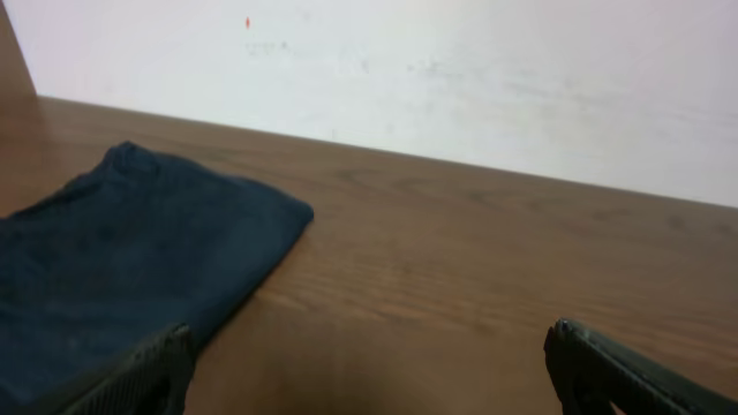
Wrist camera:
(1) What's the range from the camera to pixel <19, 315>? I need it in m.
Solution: 0.234
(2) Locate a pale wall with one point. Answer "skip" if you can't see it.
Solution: <462, 80>
